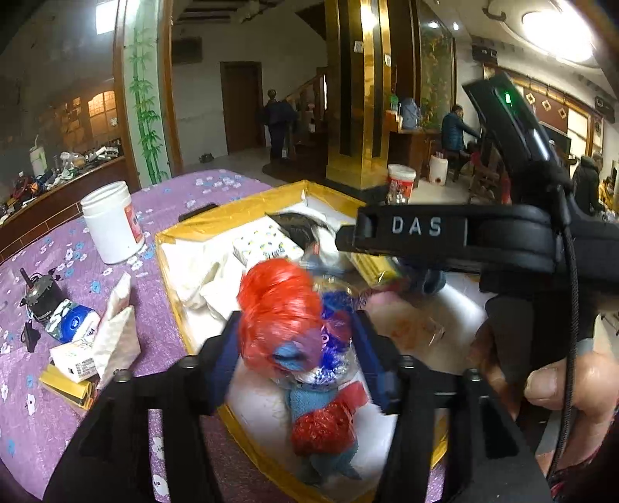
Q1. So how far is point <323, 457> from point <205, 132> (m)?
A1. 4.850 meters.

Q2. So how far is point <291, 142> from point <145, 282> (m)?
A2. 3.242 meters.

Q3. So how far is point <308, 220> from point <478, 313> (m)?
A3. 0.197 meters.

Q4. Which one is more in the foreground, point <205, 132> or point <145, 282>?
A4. Point <145, 282>.

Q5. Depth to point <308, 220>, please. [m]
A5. 0.237 meters.

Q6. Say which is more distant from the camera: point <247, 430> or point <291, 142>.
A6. Point <291, 142>.

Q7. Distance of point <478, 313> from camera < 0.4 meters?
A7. Yes.

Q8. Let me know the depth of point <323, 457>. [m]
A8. 0.088 meters.

